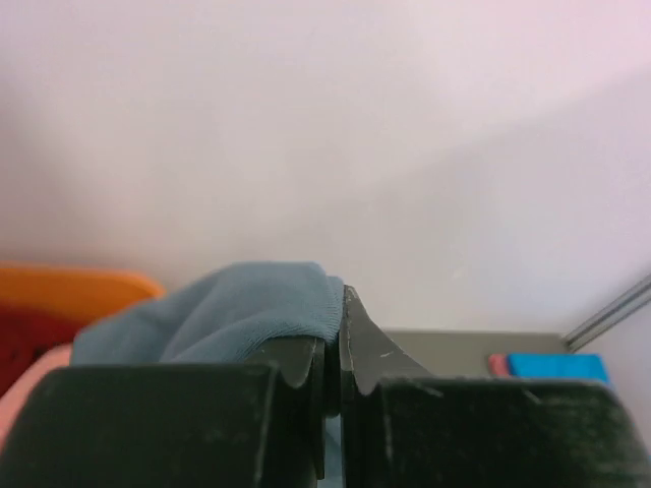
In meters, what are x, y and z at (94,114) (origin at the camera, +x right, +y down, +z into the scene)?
(-0.211, -0.116, 0.350)

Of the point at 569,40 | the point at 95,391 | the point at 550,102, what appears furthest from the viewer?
the point at 550,102

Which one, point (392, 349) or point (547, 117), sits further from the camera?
point (547, 117)

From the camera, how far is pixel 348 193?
0.468 m

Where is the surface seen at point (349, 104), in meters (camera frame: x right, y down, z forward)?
(0.018, -0.136, 0.384)

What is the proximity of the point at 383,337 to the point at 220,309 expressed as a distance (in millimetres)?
62

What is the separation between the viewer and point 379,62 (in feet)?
1.170

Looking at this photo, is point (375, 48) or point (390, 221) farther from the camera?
point (390, 221)

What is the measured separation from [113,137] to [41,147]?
6.6cm

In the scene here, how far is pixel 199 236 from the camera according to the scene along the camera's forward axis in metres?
0.480

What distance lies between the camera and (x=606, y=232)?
2.016 feet

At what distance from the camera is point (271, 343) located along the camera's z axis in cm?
9.1

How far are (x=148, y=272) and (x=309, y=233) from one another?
0.705ft

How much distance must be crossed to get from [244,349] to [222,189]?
360 millimetres

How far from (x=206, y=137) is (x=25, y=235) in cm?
24.2

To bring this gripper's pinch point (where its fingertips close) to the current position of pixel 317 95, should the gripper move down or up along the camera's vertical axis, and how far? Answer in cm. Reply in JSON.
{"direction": "up", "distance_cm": 15.9}

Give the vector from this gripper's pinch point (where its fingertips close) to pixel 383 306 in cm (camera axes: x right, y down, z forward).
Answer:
(8.8, 8.4, 51.3)

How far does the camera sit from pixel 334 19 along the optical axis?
12.73 inches

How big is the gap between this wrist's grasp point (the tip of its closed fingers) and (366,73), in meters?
0.279

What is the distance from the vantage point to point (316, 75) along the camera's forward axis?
357 mm

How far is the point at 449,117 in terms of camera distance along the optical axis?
0.412 m

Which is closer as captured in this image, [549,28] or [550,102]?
[549,28]

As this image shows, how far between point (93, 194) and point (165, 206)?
2.80 inches

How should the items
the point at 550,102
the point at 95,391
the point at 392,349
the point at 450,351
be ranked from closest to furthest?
the point at 95,391 → the point at 392,349 → the point at 550,102 → the point at 450,351

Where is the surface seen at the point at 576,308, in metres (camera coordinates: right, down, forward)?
(0.496, 0.129, 0.794)

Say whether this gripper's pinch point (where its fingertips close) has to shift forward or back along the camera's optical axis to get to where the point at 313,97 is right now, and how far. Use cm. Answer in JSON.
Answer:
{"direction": "forward", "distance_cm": 22.2}

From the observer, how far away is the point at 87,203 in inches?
16.46
